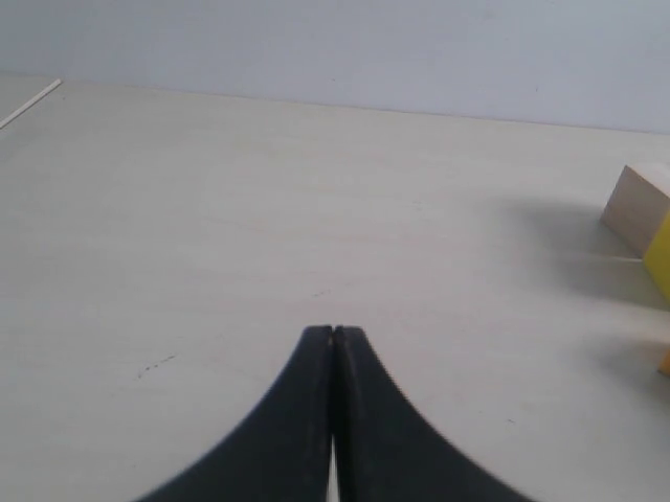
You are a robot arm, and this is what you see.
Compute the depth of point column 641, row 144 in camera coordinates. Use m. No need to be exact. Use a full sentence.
Point column 641, row 144 has a depth from the camera of 0.63 metres.
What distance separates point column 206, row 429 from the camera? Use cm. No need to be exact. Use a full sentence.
The range from the camera to point column 206, row 429 is 28 centimetres.
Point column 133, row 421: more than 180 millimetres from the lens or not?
yes
